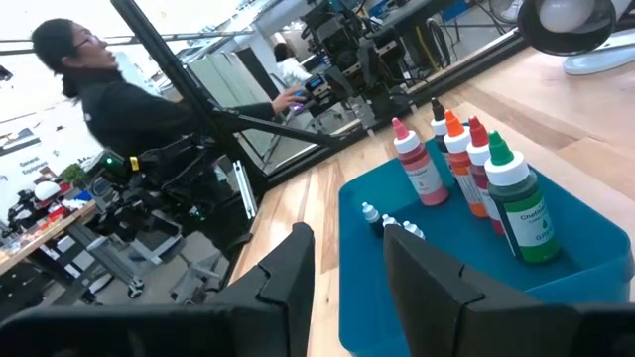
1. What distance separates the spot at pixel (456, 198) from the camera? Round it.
39 centimeters.
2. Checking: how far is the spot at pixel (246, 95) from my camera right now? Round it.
433 centimeters.
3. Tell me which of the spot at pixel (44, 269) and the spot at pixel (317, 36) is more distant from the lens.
The spot at pixel (44, 269).
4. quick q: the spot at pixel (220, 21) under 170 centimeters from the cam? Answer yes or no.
No.
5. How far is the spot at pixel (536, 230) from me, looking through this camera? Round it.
24 centimeters.
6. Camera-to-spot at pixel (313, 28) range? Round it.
59 centimeters.
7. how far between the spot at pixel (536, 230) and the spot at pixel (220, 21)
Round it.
471 centimeters.
